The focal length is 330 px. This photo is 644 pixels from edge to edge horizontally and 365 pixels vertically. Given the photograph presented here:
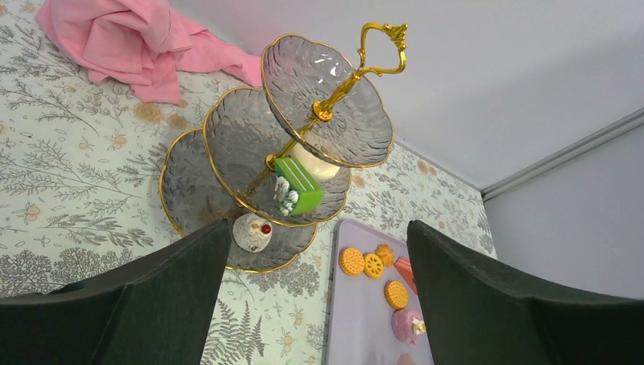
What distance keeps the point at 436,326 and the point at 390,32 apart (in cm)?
23.2

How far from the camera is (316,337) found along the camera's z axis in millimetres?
459

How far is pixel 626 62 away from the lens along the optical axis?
65.4 centimetres

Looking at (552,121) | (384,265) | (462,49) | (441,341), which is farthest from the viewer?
(552,121)

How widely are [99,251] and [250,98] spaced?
0.811 ft

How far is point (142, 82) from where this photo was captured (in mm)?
481

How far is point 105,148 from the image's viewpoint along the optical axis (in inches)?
16.62

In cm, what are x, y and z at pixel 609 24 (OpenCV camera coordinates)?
(52.7, -28.9, 59.6)

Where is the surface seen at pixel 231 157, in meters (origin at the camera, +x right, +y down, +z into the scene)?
(-0.105, -0.029, 0.382)

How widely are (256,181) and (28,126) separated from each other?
10.83 inches

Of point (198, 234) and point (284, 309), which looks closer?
point (198, 234)

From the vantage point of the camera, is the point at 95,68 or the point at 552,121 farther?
the point at 552,121

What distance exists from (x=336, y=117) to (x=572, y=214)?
76.2 centimetres

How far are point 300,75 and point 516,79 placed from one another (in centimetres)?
57.2

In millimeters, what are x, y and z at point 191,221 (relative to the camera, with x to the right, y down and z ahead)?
(-174, 53, 438)

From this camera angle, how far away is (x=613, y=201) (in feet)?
2.409

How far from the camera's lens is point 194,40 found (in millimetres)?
573

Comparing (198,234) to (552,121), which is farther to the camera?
(552,121)

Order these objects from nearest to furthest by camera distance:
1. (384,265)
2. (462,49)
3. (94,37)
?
(94,37) < (384,265) < (462,49)

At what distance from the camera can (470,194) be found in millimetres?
933

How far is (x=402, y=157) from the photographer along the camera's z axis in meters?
0.819

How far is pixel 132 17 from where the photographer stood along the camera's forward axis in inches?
15.56

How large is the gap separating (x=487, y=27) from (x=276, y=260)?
568mm
